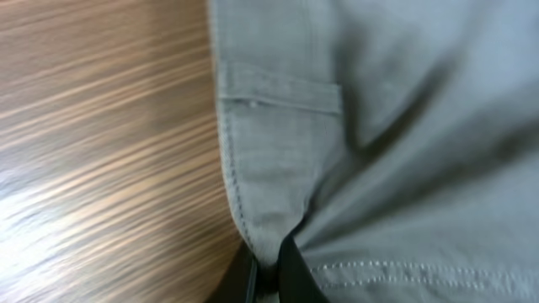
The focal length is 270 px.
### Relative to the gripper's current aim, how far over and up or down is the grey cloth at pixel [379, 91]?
4.4 centimeters to the right and 4.6 centimeters up, roughly.

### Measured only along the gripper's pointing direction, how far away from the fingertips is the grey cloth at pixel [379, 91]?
Roughly 3.8 centimeters ahead of the tips.

